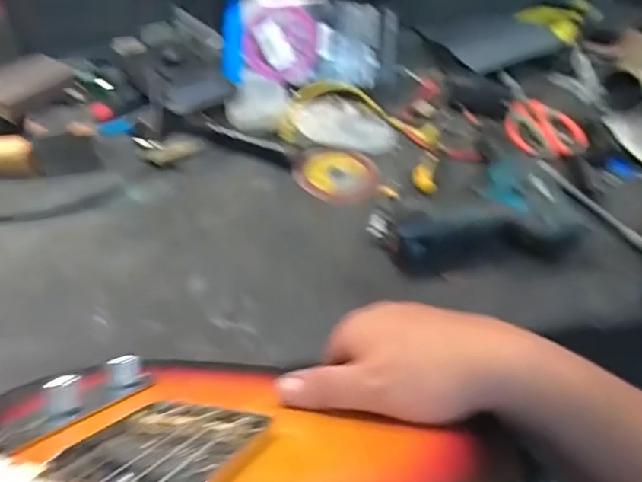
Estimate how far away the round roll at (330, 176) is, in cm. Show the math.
Opposite edges: (292, 172), (379, 183)
Real span ≈ 10.3 cm
Apparent span = √((379 − 292)² + (183 − 172)²) = 88 px
Focal length ≈ 560 px
Distance from the camera = focal length × real span / apparent span = 560 × 10.3 / 88 = 65.5 cm
